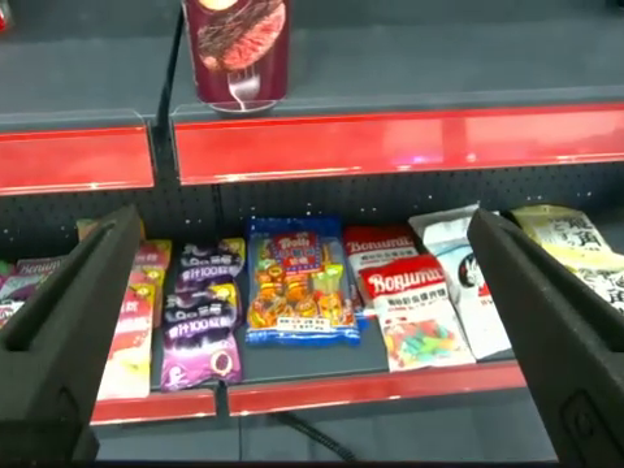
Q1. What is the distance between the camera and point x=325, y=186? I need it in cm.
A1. 73.0 cm

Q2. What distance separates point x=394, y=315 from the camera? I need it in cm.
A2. 63.4 cm

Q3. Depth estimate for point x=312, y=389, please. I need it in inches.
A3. 23.3 in

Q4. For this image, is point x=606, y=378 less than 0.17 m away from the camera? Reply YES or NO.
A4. YES

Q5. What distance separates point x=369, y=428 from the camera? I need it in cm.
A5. 93.0 cm

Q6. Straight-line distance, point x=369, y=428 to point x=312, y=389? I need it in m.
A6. 0.415 m

